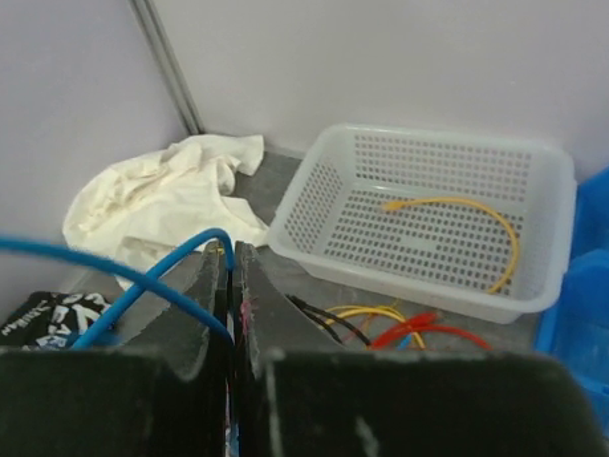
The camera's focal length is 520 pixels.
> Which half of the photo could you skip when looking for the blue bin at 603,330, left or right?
Left
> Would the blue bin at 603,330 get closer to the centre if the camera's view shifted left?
No
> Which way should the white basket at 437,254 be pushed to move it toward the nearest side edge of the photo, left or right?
Right
